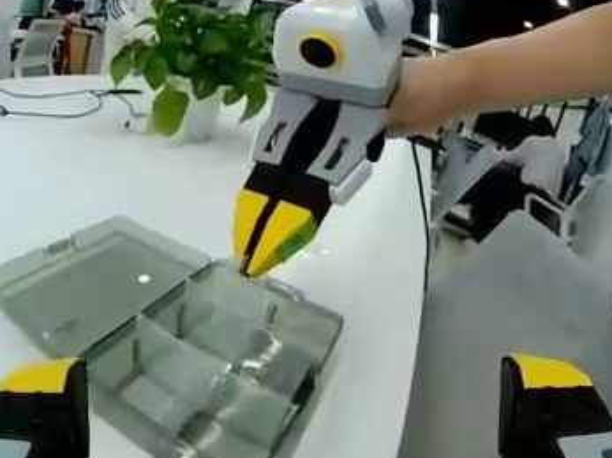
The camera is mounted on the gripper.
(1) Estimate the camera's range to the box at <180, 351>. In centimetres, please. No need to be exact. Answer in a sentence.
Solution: The estimated depth of the box at <180, 351> from the camera is 21 centimetres.
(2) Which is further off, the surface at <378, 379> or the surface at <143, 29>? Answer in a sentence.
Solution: As for the surface at <378, 379> and the surface at <143, 29>, the farther away is the surface at <143, 29>.
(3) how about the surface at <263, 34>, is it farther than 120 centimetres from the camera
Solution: No
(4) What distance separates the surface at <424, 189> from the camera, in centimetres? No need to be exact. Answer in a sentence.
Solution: The surface at <424, 189> sits 96 centimetres from the camera.
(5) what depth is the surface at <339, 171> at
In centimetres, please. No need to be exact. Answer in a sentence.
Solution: The surface at <339, 171> is at a depth of 22 centimetres.
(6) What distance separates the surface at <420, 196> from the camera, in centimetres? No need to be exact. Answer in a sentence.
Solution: The distance from the camera to the surface at <420, 196> is 88 centimetres.
